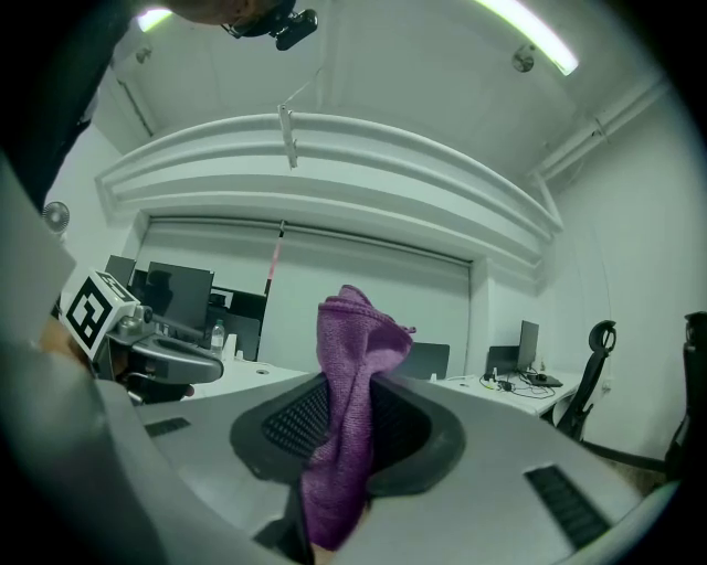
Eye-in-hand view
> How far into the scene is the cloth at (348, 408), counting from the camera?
Depth: 9.2 centimeters.
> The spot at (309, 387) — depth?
Depth: 8.2 centimeters.
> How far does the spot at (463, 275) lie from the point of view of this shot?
Approximately 142.1 centimeters.
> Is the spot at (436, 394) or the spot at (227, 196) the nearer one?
The spot at (436, 394) is closer to the camera.
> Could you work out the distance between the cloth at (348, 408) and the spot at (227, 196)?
The distance is about 155.8 centimeters.
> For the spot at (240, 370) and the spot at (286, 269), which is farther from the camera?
That's the spot at (286, 269).
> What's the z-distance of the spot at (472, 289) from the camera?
Close to 138.0 centimeters.
